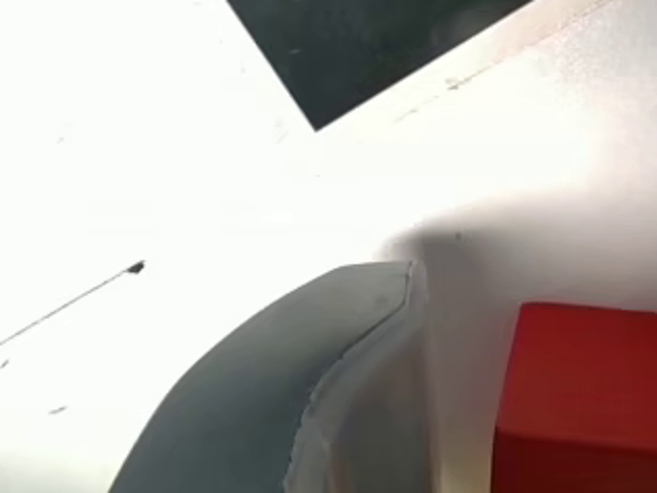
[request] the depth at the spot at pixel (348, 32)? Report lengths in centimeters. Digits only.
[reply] 13.8
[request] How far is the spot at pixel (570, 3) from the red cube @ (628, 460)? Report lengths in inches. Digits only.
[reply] 2.7
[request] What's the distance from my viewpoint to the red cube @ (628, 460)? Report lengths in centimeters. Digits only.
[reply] 11.1
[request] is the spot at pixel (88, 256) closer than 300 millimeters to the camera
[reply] yes
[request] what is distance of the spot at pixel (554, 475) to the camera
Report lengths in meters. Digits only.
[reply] 0.115
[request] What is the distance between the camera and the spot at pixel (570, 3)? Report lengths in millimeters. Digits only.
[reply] 125
